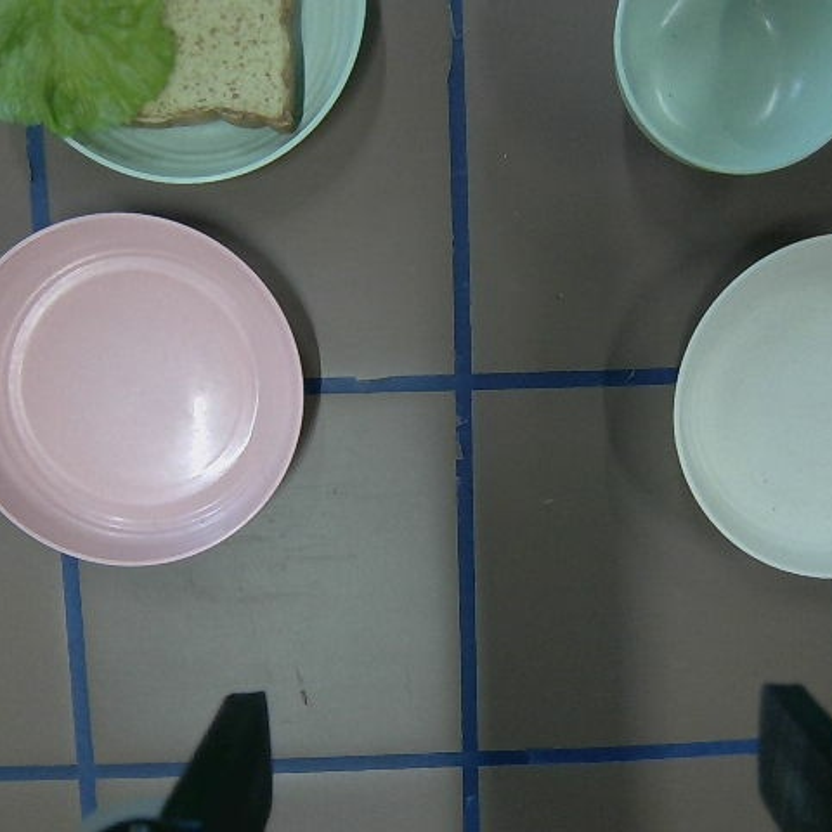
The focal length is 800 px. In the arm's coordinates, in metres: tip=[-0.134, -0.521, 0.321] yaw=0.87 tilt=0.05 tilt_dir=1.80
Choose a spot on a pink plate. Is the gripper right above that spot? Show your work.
Pink plate: at (127, 380)
Where the gripper would land: (455, 474)
Error right in the picture ≈ -0.192 m
Error up in the picture ≈ 0.063 m
Picture right, in the arm's axes = (cos(yaw), sin(yaw)) = (cos(0.87), sin(0.87)) = (0.645, 0.764)
Picture up, in the arm's axes = (-sin(yaw), cos(yaw)) = (-0.764, 0.645)
Move = error right × picture right + error up × picture up = -0.192 × (0.645, 0.764) + 0.063 × (-0.764, 0.645) = (-0.172, -0.106) m
New position = tip + move = (-0.134, -0.521) + (-0.172, -0.106) = (-0.306, -0.627) m
Length of the move = √((-0.172)² + (-0.106)²) = 0.202 m
Lined up (within 0.02 m)? 0.202 ≥ 0.02, so no
